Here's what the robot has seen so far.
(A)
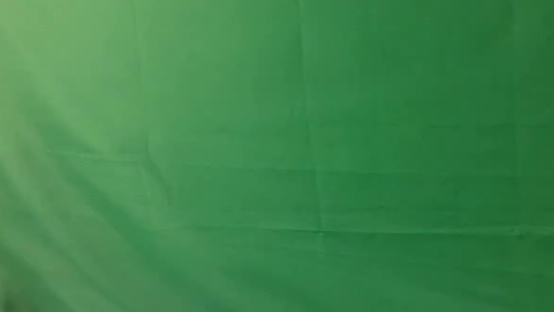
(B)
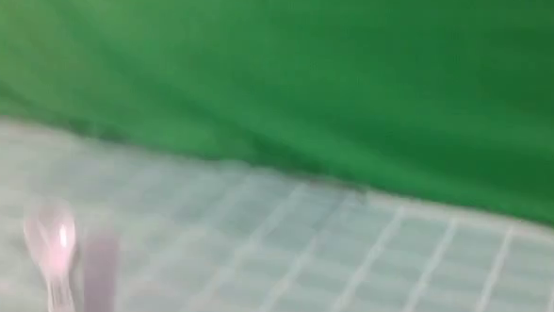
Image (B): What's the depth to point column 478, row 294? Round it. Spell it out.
twenty-four inches

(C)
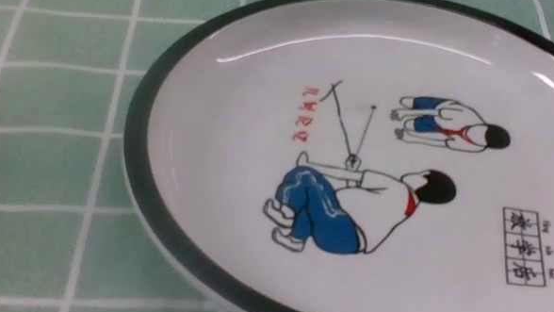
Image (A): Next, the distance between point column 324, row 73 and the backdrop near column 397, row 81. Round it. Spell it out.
three inches

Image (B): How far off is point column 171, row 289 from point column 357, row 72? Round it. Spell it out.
ten inches

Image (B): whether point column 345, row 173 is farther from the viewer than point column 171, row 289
yes

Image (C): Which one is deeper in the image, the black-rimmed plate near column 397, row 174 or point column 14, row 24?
point column 14, row 24

